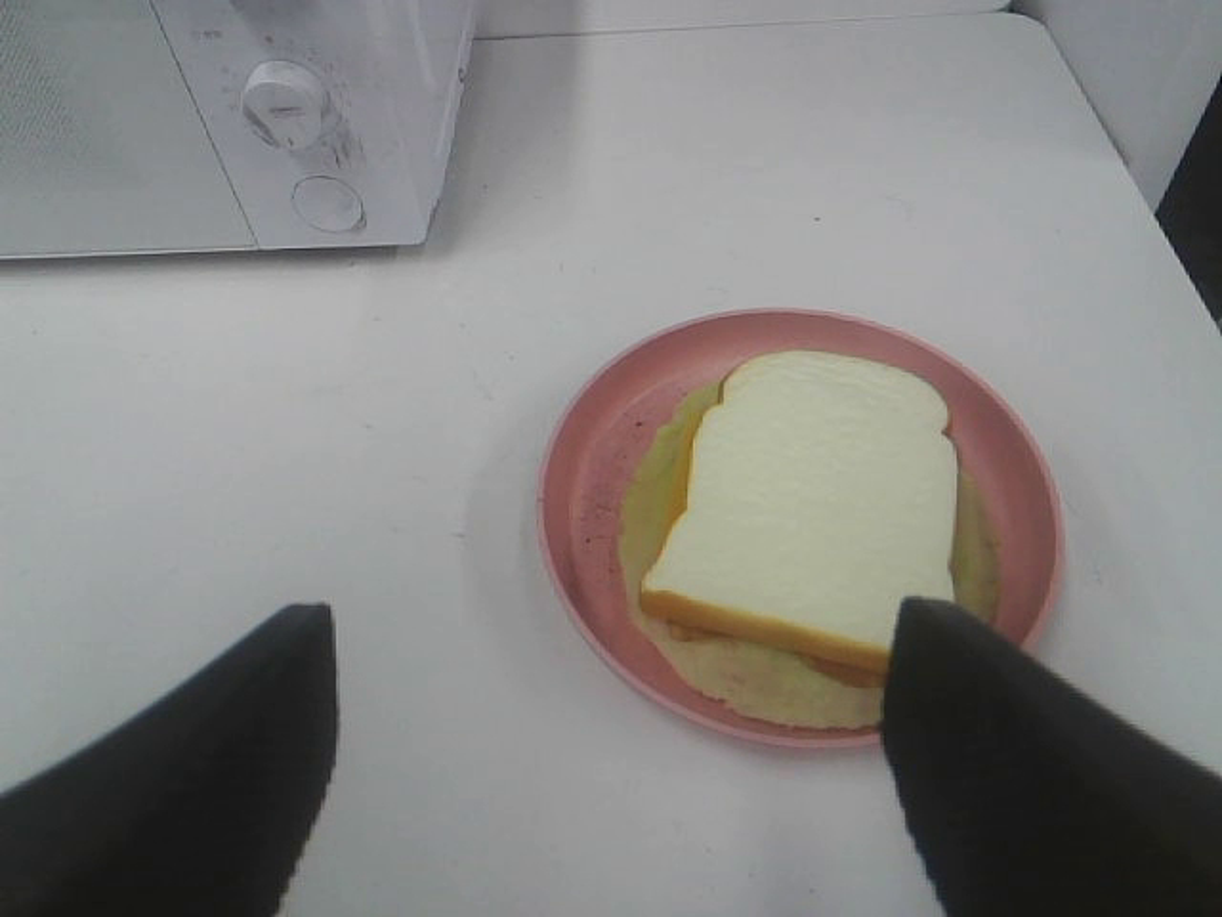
How wide does the hand have to open to take the round button at pixel <329, 205>? No need to be exact.
=> around 4 cm
What distance separates the microwave from the camera? No need to be exact.
=> around 47 cm
closer one? the round button at pixel <329, 205> / the pink plate
=> the pink plate
